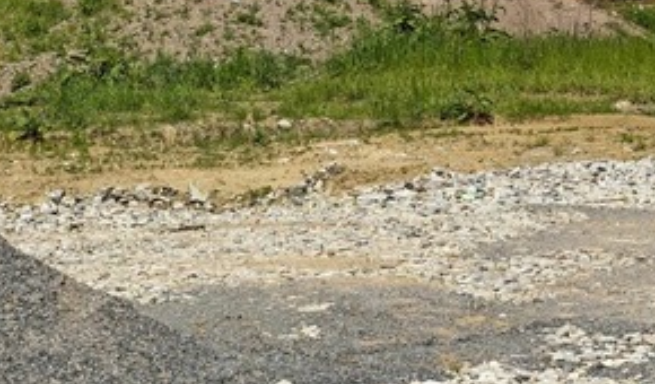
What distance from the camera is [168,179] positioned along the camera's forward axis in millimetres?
18108

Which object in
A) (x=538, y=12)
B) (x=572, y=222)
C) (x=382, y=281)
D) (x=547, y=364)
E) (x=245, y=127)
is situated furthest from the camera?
(x=538, y=12)

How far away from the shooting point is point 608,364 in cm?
1044

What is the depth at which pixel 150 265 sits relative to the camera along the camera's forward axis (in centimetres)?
1420

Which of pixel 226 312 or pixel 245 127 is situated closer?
pixel 226 312

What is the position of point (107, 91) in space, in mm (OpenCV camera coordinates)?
(-2519, -1148, 22382)

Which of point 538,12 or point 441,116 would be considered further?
point 538,12

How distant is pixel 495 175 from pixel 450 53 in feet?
21.6

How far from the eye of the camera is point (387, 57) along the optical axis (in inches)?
949

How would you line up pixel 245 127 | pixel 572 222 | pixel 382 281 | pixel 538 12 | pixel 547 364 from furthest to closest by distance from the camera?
pixel 538 12 → pixel 245 127 → pixel 572 222 → pixel 382 281 → pixel 547 364

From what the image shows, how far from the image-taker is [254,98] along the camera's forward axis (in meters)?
22.4

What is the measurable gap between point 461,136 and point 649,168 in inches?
101

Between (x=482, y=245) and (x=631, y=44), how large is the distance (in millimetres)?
11668

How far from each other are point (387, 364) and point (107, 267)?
4.24m

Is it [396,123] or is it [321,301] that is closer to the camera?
[321,301]

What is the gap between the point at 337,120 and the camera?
67.7ft

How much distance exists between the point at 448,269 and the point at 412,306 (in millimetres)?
1380

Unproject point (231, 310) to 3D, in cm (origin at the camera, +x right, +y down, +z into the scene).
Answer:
(-59, 73, 1206)

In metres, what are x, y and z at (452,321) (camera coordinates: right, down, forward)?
(0.74, 0.77, 11.72)

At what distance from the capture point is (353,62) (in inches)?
944

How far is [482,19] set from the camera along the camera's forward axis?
25645mm

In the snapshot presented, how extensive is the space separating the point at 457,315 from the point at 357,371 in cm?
183

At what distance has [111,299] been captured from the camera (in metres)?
10.5
